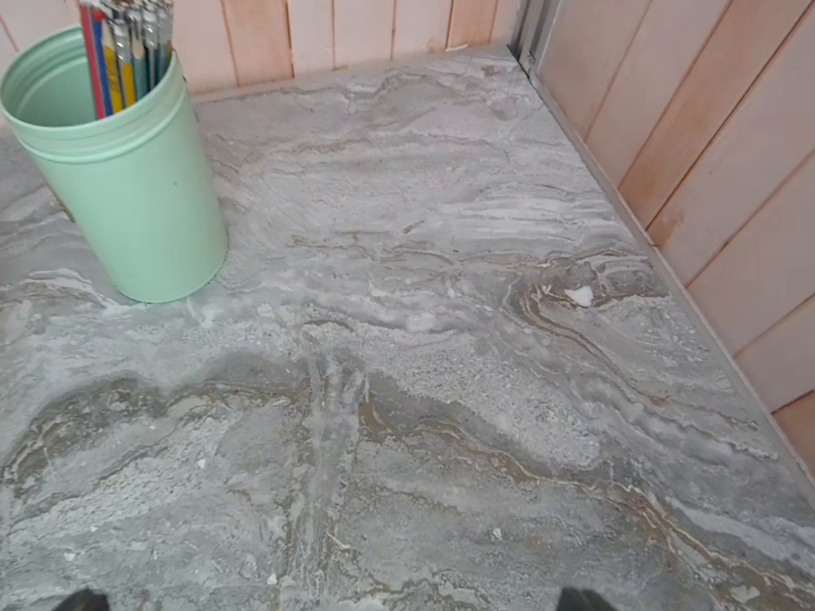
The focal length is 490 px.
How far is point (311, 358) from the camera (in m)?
0.383
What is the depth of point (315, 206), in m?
0.462
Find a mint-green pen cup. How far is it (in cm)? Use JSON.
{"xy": [124, 165], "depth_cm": 30.7}
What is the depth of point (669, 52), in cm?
43.5
